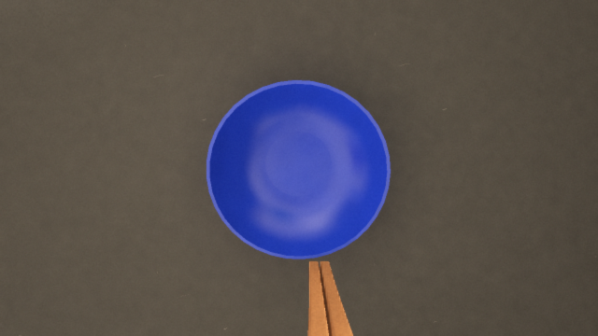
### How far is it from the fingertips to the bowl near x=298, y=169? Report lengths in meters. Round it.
It measures 0.22 m.

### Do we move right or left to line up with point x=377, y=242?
For point x=377, y=242, it's right.

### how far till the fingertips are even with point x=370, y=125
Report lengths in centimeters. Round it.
Something like 18 cm.

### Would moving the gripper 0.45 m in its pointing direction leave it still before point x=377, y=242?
No

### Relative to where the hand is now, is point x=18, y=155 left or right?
left

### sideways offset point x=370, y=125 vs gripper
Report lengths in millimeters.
Approximately 55 mm right.

